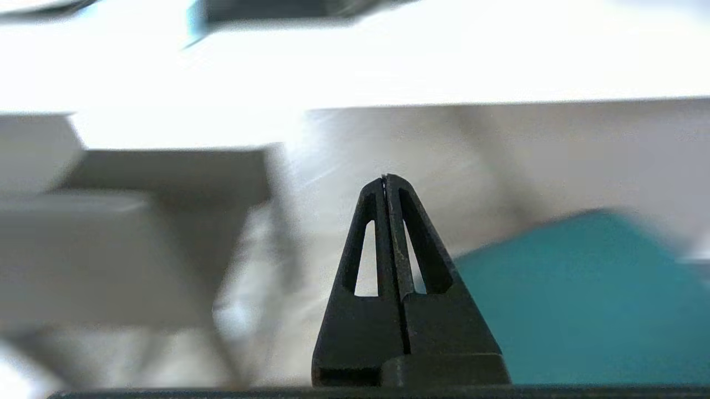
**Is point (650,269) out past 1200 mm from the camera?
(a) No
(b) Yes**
a

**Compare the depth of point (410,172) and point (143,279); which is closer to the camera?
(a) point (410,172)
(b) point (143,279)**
b

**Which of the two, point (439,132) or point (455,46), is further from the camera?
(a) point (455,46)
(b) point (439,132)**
b

